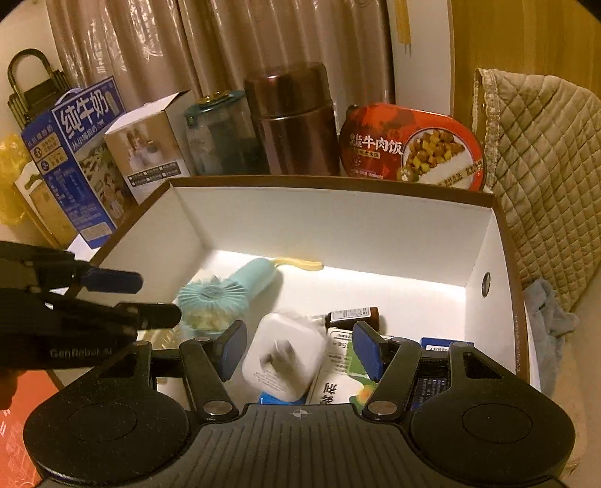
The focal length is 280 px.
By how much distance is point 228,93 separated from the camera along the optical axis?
35.9 centimetres

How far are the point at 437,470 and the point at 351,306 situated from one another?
0.238m

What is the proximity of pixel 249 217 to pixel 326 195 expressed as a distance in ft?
0.312

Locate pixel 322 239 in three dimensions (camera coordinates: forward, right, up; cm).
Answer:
(27.9, 2.3, 2.0)

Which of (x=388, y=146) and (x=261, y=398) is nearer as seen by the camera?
(x=261, y=398)

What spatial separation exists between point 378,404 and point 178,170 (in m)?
0.450

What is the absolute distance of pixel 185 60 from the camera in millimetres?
997

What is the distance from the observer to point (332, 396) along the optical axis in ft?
0.611

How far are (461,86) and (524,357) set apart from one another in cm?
40.6

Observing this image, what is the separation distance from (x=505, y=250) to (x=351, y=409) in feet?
0.533

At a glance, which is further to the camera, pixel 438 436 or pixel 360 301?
pixel 360 301

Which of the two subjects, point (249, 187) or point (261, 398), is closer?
point (261, 398)

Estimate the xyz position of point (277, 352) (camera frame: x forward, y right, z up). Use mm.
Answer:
(190, -16, -65)

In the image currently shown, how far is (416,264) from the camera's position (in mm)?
258

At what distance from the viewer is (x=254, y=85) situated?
298 mm

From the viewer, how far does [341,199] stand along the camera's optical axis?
0.234m

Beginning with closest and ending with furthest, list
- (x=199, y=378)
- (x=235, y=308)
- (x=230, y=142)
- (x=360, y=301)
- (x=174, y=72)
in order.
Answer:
(x=199, y=378)
(x=235, y=308)
(x=360, y=301)
(x=230, y=142)
(x=174, y=72)

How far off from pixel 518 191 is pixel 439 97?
0.733ft

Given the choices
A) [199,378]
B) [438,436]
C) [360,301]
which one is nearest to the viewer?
[438,436]

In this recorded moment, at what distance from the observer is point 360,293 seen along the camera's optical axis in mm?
281

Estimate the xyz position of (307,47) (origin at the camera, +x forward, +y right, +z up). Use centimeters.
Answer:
(93.3, 3.3, 89.5)

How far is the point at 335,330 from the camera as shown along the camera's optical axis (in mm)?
224

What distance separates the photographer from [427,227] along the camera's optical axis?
22.1 cm
